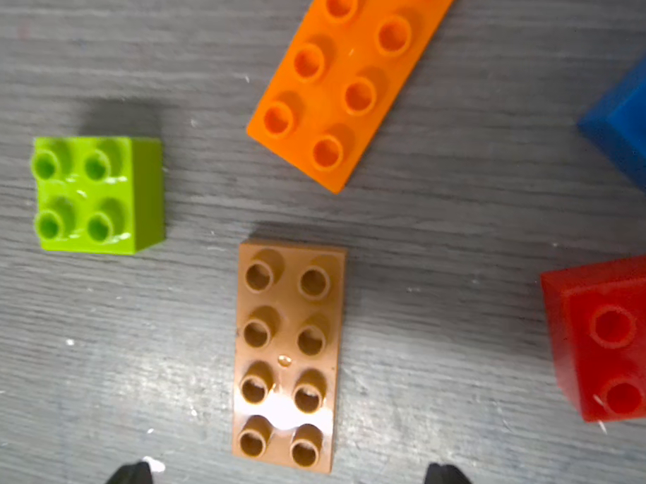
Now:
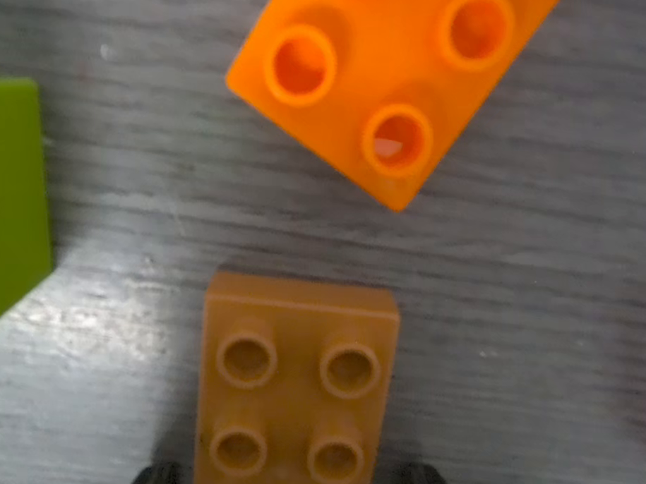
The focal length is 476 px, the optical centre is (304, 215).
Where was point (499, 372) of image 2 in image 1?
[423, 303]
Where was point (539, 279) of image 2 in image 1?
[439, 239]
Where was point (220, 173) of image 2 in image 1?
[251, 182]
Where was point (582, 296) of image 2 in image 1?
[469, 250]
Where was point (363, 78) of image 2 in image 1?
[309, 124]
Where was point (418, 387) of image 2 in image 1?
[372, 314]
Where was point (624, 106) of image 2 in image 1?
[471, 130]
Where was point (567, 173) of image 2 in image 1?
[444, 172]
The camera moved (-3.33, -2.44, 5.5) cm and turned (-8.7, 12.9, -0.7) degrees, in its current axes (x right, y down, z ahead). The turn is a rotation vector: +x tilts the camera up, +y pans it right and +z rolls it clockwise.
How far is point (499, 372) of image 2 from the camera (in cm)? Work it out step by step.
In image 1: (423, 303)
Lens distortion: small, but non-square pixels can throw off triangulation
Depth ≈ 8.7 cm
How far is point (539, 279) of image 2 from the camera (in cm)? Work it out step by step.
In image 1: (439, 239)
Lens distortion: small
With the camera's turn undone = (439, 239) rotated by (8.7, -12.9, 0.7) degrees = (329, 168)
Shift in x = 329 - 539 = -210 px
Pixels from centre = 329 - 304 = 25 px
Depth = (focal length · move right - pixels from centre · move ahead) / shift = (476 · (-3.33) - 25 · 5.5) / (-210) = (-1585.08 - 137.5) / (-210) = -1722.58 / (-210) = 8.2 cm
